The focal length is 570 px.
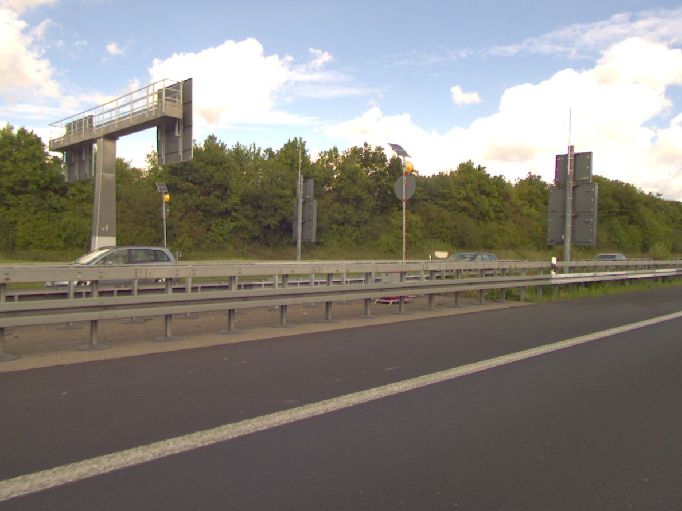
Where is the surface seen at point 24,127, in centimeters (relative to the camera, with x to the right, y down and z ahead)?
(-2679, -1051, 4504)

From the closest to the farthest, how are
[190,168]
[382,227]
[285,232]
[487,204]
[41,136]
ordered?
[41,136] → [190,168] → [285,232] → [382,227] → [487,204]

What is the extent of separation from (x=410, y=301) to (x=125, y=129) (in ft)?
56.6

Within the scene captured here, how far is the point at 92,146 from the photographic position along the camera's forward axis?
31059mm

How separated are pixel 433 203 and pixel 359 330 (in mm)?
62008

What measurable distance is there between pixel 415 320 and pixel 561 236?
15569 mm

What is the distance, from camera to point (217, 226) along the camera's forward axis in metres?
51.6

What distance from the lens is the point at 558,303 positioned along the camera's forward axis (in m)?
17.3

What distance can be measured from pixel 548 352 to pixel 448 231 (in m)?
63.2

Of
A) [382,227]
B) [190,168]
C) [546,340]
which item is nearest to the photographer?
[546,340]

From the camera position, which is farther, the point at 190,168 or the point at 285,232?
the point at 285,232

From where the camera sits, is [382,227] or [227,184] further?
[382,227]

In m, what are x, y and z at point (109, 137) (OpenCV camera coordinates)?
(-11.85, -5.83, 27.85)

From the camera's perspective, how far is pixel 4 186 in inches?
1683

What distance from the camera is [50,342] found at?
8308mm

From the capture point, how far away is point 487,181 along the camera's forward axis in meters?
79.4

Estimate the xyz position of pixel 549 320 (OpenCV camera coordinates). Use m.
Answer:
(4.37, 1.33, 12.99)

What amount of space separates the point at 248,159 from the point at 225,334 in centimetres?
4955

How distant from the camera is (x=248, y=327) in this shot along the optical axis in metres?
10.5

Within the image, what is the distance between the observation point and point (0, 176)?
43164 millimetres

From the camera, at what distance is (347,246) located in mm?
60011

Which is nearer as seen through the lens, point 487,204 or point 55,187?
point 55,187

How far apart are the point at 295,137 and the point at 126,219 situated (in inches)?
870
